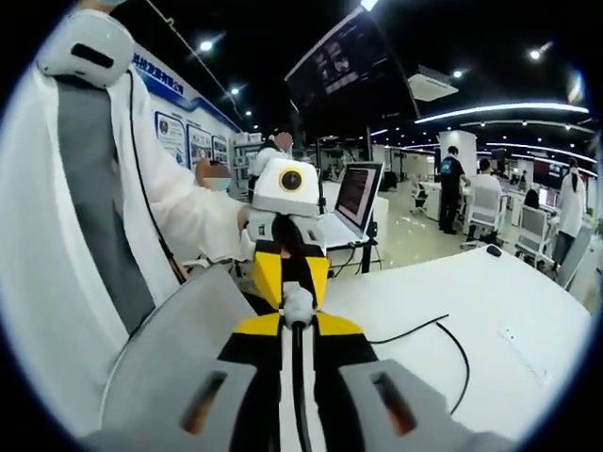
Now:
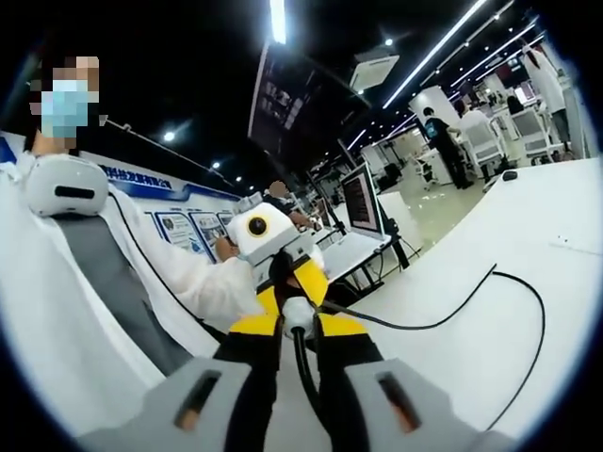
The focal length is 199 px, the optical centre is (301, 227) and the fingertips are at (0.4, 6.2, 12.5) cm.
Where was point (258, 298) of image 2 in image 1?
[253, 256]
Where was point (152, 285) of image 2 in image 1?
[130, 185]
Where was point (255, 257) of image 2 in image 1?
[263, 205]
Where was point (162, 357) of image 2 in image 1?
[114, 274]
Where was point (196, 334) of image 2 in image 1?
[153, 253]
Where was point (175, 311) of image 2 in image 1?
[143, 221]
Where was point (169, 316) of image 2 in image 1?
[135, 226]
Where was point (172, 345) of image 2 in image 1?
[128, 260]
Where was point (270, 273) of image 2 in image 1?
[274, 234]
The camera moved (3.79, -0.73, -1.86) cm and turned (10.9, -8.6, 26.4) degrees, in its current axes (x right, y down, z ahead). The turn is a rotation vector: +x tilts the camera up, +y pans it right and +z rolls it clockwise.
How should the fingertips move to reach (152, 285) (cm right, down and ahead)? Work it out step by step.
In image 1: (130, 185)
Lens distortion: too large to triangulate
Depth ≈ 23.8 cm
Right of the camera ≈ -23.5 cm
Down from the camera ≈ 9.2 cm
Offset = (right, down, depth) - fingertips = (-23.5, 9.2, 23.8) - (0.4, 6.2, 12.5) = (-23.9, 3.0, 11.3) cm
If I closed now, would that point be between the fingertips? no
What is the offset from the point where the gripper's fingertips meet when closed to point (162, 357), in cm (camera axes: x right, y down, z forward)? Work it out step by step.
In image 1: (114, 274)
Lens distortion: too large to triangulate
Depth ≈ 16.4 cm
Right of the camera ≈ -17.6 cm
Down from the camera ≈ 16.5 cm
Offset = (right, down, depth) - fingertips = (-17.6, 16.5, 16.4) - (0.4, 6.2, 12.5) = (-18.0, 10.3, 3.9) cm
If I closed now, would that point be between the fingertips? no
